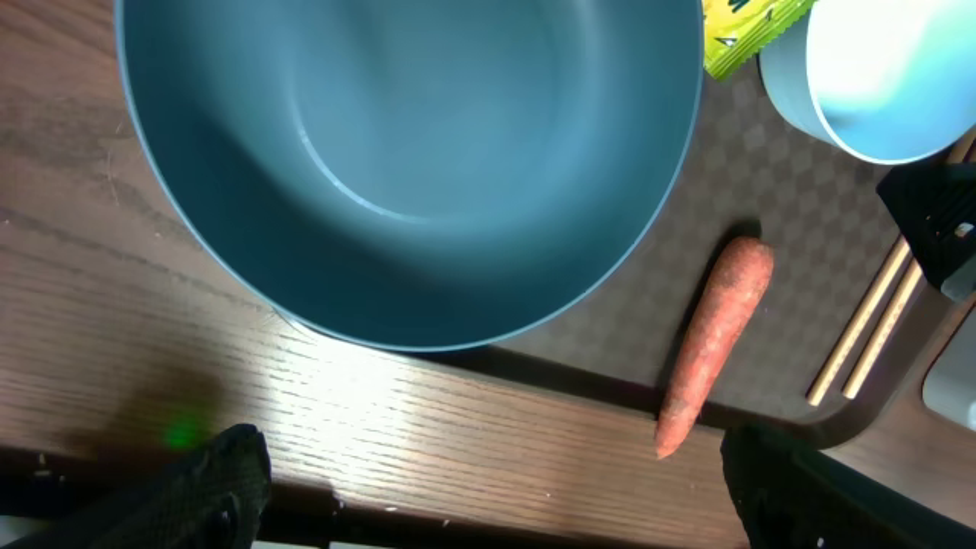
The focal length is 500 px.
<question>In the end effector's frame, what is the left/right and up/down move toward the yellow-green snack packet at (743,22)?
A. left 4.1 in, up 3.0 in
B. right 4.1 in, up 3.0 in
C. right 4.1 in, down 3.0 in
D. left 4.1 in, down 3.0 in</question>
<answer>B</answer>
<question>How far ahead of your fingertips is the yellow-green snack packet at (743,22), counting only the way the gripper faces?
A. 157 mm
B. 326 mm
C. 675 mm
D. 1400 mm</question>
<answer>A</answer>
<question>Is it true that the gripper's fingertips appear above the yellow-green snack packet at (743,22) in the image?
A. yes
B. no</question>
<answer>B</answer>
